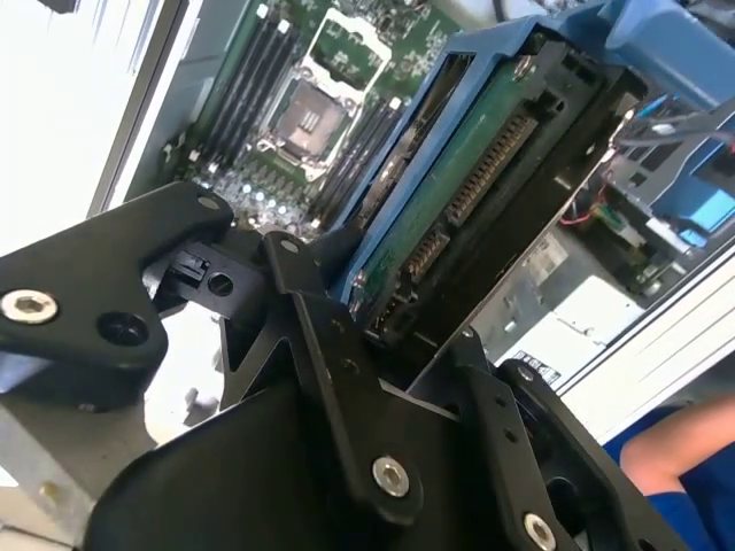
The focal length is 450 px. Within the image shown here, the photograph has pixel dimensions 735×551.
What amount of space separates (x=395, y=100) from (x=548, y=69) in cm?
35.3

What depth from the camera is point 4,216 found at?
522mm

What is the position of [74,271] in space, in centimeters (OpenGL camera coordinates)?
(-4.5, 0.1, -6.9)

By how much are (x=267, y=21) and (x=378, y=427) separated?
418mm

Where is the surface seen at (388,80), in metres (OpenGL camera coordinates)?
(0.019, 0.184, -0.418)

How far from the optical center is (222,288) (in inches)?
3.98

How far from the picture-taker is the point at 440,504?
7.0cm

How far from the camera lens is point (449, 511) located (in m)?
0.07

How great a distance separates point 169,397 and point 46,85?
1.405 feet

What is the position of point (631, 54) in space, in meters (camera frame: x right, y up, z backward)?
(0.044, 0.037, -0.075)

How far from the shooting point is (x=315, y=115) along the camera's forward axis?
434mm

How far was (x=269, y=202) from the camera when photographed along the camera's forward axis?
0.47 metres

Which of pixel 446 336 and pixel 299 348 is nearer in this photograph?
pixel 299 348

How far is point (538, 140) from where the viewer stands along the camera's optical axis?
9.0 cm

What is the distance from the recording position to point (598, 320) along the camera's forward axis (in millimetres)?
371

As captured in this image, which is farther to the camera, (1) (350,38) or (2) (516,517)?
(1) (350,38)

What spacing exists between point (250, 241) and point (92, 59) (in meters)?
0.46

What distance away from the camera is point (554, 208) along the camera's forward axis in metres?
0.09

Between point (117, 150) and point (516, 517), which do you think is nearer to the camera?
point (516, 517)

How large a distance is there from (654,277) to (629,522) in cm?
35.3

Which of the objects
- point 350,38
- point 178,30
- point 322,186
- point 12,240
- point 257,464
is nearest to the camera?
point 257,464

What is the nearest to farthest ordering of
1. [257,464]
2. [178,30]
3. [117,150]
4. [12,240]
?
1. [257,464]
2. [178,30]
3. [117,150]
4. [12,240]

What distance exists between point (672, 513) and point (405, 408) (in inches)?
35.26
